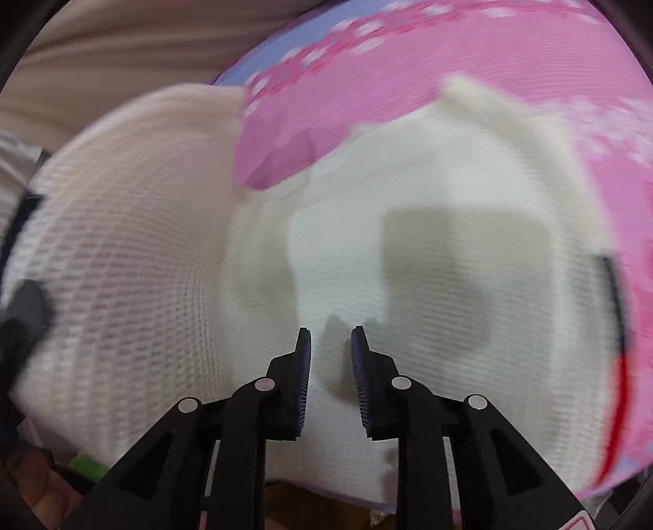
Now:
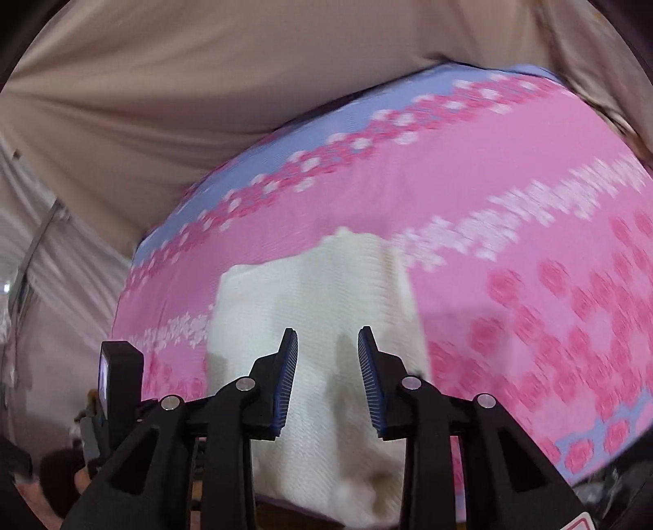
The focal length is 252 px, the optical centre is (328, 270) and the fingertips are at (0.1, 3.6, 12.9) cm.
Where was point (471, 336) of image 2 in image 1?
[644, 259]
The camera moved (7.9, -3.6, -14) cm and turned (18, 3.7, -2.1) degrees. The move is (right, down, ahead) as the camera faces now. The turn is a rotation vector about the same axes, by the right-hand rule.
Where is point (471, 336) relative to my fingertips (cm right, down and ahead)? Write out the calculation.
In image 1: (644, 259)
Lens distortion: too large to triangulate
Estimated depth: about 19.5 cm
Right of the camera: about 12.9 cm
Down from the camera: about 6.0 cm
Offset = (right, down, depth) - fingertips = (12.9, 6.0, 19.5) - (0.1, 3.6, 12.9) = (12.8, 2.4, 6.6) cm
Would closing now pinch that exact spot? no
